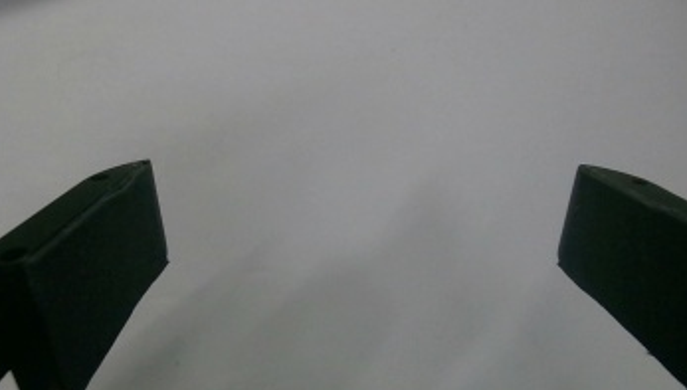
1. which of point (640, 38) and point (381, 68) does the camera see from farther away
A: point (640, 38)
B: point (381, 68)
A
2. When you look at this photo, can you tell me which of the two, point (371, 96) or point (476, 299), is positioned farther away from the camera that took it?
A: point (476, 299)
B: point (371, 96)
B
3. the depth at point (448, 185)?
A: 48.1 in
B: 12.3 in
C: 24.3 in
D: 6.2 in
D
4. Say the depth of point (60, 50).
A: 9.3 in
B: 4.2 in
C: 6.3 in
C
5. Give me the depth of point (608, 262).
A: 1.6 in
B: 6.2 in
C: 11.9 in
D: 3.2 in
D
